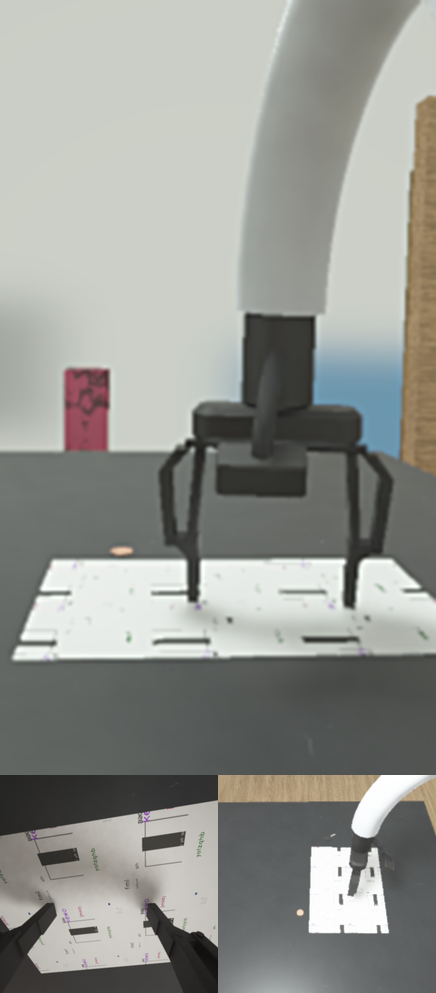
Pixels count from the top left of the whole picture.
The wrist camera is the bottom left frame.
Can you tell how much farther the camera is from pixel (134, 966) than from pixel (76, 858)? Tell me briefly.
Relative to the camera, pixel (134, 966) is deeper than pixel (76, 858) by 7.3 cm.
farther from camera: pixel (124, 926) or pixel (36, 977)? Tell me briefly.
From the camera's viewpoint, the farther of pixel (124, 926) and pixel (36, 977) is pixel (36, 977).
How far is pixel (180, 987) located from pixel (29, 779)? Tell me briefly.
The segment joining pixel (180, 987) and pixel (29, 779) has a length of 36.1 cm.
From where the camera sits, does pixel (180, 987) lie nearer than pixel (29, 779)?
nope
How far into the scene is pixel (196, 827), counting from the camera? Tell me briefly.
From the viewpoint of this photo, pixel (196, 827) is 8.9 cm away.
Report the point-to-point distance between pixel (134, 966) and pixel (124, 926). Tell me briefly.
A straight line from pixel (134, 966) to pixel (124, 926) would be 9.1 cm long.
